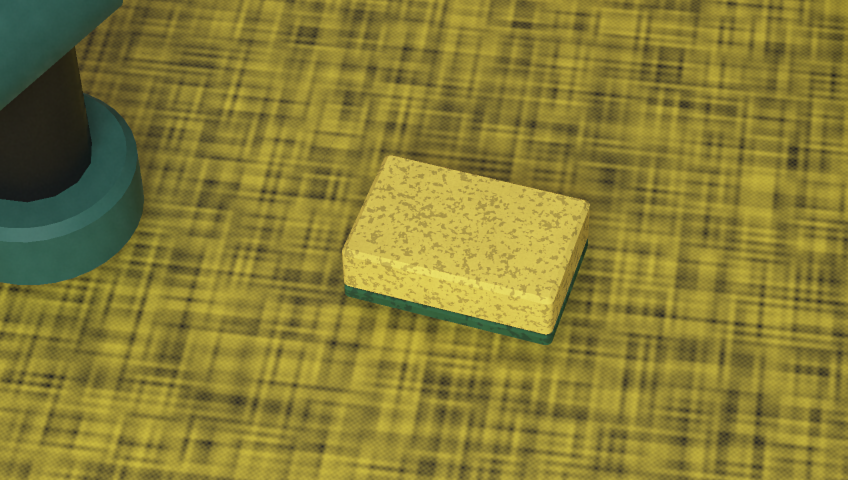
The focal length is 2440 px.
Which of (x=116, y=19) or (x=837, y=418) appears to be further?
(x=116, y=19)

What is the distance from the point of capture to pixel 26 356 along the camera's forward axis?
0.978 meters

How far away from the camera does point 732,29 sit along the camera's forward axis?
43.00 inches

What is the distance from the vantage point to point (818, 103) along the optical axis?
106.2 centimetres

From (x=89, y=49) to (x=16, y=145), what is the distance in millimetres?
140

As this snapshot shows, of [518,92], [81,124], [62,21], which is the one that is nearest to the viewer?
[62,21]

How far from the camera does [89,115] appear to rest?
3.333ft

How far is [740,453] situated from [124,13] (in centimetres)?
35.7

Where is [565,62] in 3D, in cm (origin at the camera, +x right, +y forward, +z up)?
(6.3, 108.1, 7.9)

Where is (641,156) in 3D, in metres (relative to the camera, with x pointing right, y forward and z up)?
(0.093, 1.043, 0.036)

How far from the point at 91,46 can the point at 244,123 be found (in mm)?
86

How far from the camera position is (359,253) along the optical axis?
973 millimetres

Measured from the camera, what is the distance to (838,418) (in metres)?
0.952

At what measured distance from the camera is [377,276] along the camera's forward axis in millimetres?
978

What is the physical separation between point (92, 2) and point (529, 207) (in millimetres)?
195

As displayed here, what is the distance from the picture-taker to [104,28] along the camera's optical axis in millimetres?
1099

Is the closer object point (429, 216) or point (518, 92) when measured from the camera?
point (429, 216)
